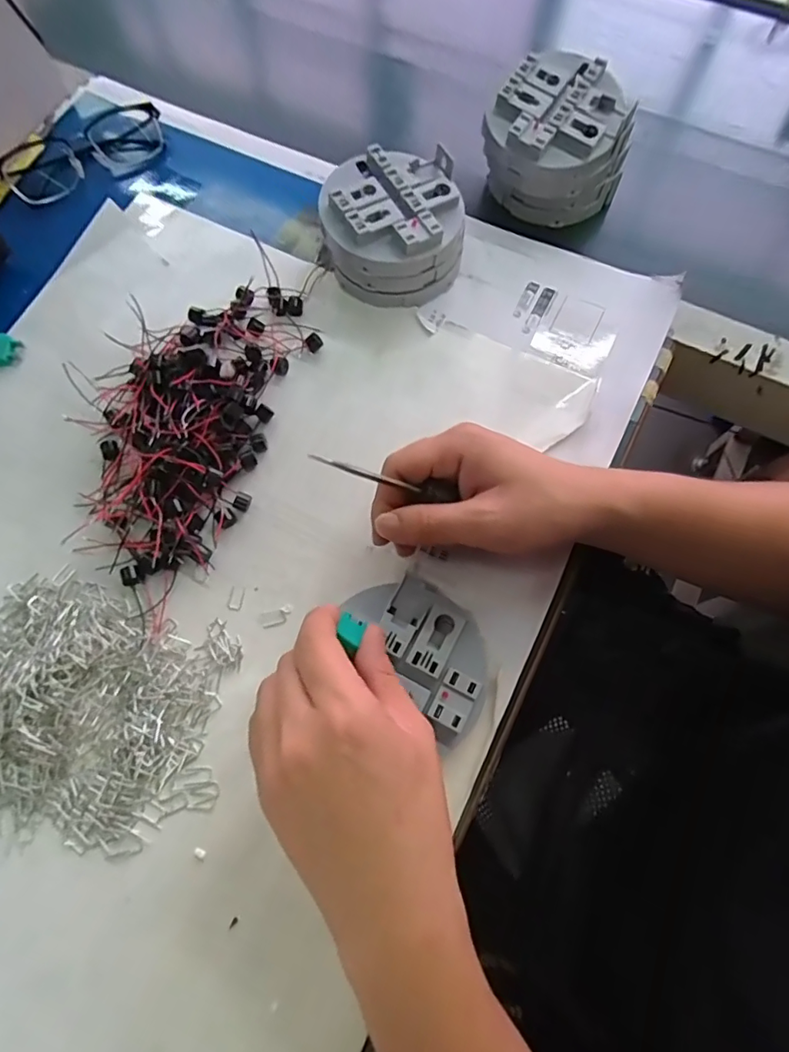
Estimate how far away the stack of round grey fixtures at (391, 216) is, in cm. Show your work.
Endpoints: (378, 144), (378, 306)
Real size ≈ 12.3 cm
Apparent size = 306 − 144 = 162 px
Focal length ≈ 520 px
Distance = focal length × real size ÷ apparent size = 520 × 12.3 ÷ 162 = 39.5 cm
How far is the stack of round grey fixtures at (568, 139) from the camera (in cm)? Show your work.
Endpoints: (558, 50), (558, 228)
Real size ≈ 14.1 cm
Apparent size = 228 − 50 = 178 px
Distance = focal length × real size ÷ apparent size = 520 × 14.1 ÷ 178 = 41.2 cm
